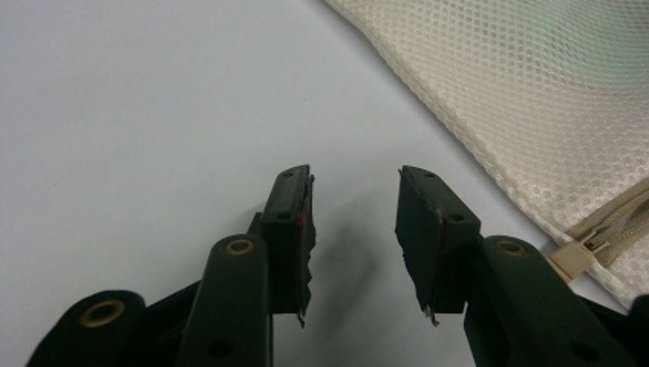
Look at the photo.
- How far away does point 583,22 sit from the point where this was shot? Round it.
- 7 inches
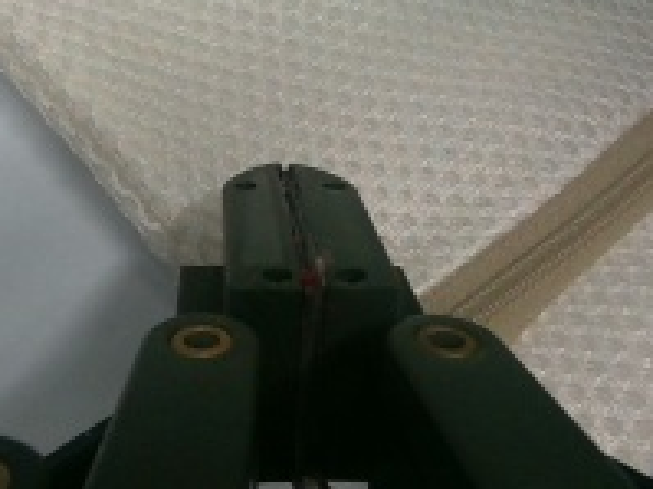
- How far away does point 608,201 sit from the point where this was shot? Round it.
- 5 inches
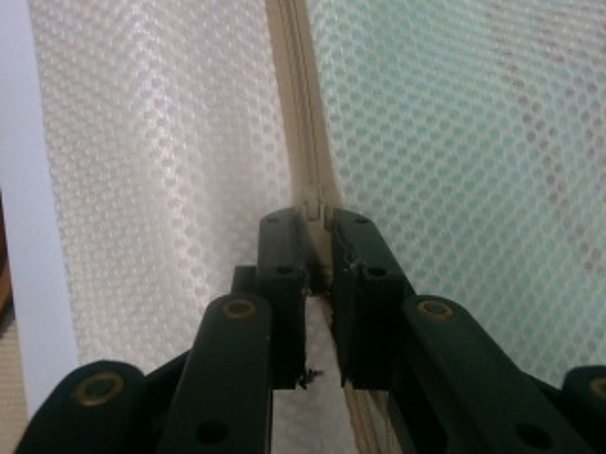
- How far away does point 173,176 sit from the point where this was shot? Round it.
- 5 inches
